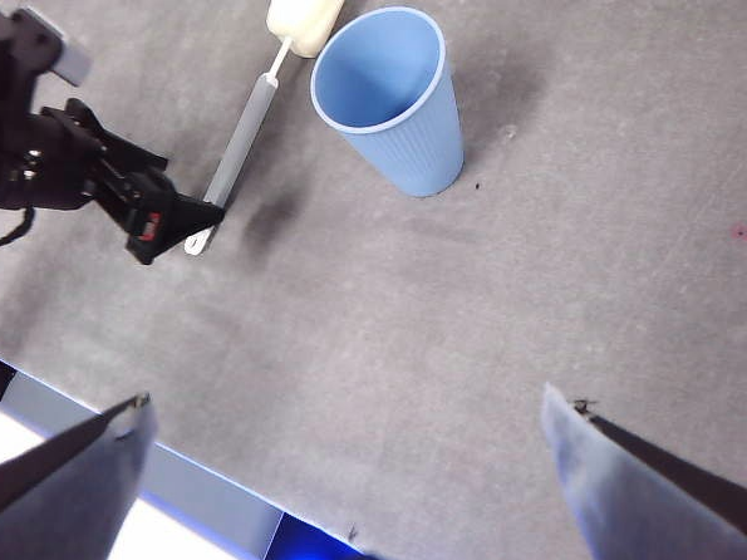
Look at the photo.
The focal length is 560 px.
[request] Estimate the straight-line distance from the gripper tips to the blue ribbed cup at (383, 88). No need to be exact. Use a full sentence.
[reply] The gap from the gripper tips to the blue ribbed cup at (383, 88) is around 12 in.
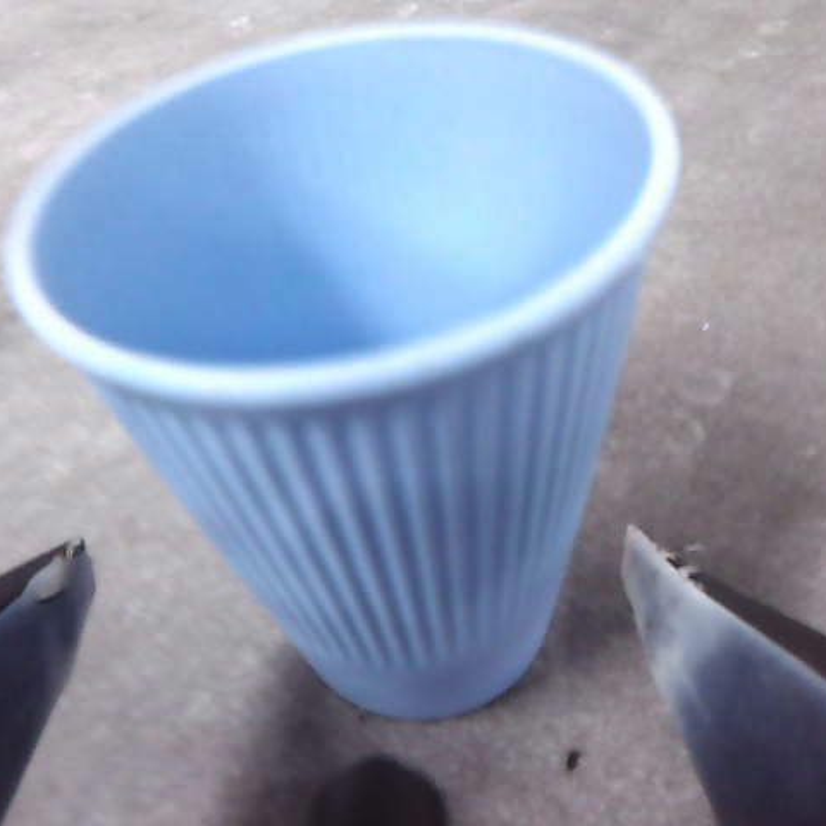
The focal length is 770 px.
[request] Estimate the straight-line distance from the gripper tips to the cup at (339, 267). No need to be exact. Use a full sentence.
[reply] The gap from the gripper tips to the cup at (339, 267) is around 2 in.
